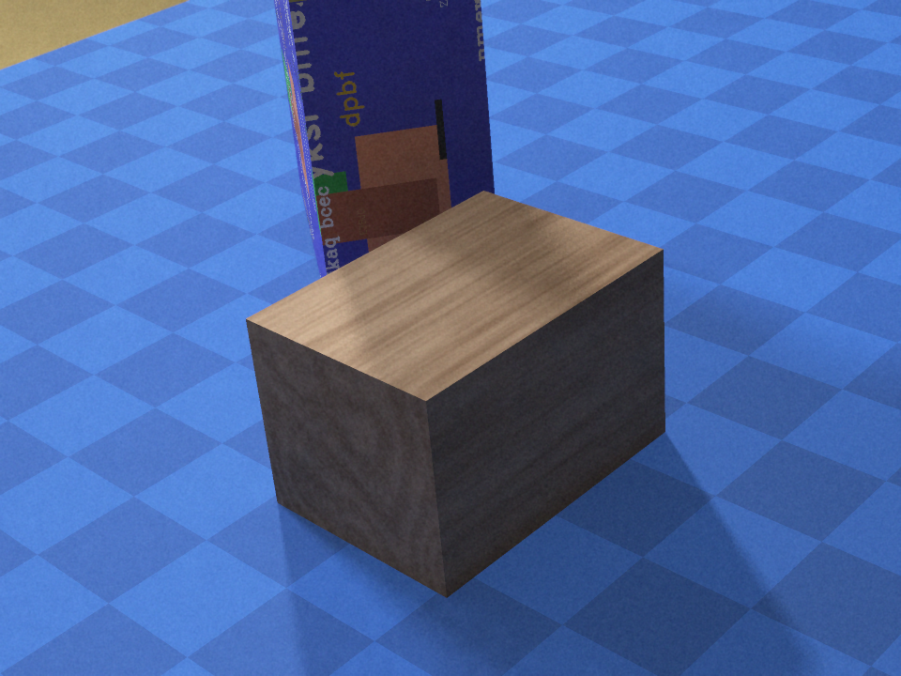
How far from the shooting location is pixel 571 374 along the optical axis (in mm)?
269

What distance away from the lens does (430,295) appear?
0.271m

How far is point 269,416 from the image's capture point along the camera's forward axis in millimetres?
278

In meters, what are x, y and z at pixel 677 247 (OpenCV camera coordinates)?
(0.054, -0.022, 0.365)

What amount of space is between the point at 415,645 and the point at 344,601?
1.8 cm

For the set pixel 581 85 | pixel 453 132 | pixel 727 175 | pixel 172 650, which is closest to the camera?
pixel 172 650

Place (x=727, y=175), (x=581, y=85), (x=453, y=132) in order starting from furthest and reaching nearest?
(x=581, y=85)
(x=727, y=175)
(x=453, y=132)

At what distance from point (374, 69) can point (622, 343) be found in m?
0.076

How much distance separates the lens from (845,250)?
0.357 metres

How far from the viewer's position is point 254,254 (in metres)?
0.380

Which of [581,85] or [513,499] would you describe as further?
[581,85]

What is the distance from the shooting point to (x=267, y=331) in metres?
0.266

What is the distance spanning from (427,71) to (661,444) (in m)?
0.088

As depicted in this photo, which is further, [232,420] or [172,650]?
[232,420]

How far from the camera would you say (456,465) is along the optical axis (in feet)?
0.828

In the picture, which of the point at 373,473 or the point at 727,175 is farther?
the point at 727,175

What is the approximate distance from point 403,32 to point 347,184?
34 millimetres

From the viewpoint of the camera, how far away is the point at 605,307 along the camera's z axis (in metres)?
0.271

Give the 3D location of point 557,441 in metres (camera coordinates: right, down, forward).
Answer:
(0.019, 0.019, 0.272)

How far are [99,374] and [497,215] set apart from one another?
101 mm

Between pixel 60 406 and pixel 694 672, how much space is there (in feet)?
0.503

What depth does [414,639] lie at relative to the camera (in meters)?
0.254

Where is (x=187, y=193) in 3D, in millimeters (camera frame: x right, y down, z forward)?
(-72, -39, 415)
